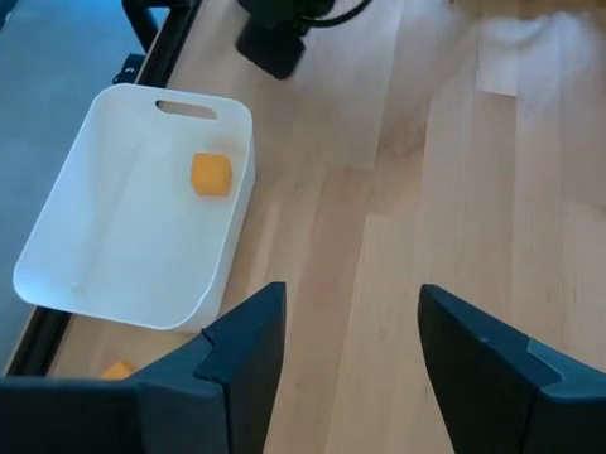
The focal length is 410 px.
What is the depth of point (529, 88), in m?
0.459
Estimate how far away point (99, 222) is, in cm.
38.5
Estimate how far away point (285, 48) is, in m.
0.383
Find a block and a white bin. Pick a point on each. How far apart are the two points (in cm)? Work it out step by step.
Block: pixel (210, 164), depth ≈ 39.0 cm
White bin: pixel (126, 257), depth ≈ 38.7 cm
Gap across the image ≈ 11.9 cm
Depth gap = 39.0 - 38.7 = 0.3 cm
Straight-line distance = sqrt(gap across the image^2 + depth gap^2) = sqrt(11.9^2 + 0.3^2) = 11.9 cm
